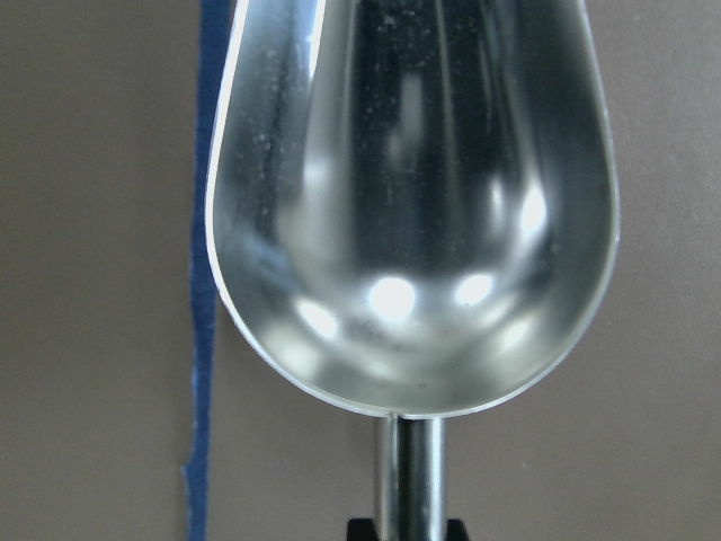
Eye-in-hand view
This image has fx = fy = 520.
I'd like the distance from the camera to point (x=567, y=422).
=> Roughly 19.4 cm from the viewpoint.
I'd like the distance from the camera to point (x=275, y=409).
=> Roughly 19.3 cm from the viewpoint.
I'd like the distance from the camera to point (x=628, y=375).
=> Roughly 19.1 cm from the viewpoint.
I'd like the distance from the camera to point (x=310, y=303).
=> Roughly 14.6 cm from the viewpoint.
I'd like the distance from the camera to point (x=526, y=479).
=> Roughly 19.8 cm from the viewpoint.
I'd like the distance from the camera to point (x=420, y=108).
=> Roughly 15.7 cm from the viewpoint.
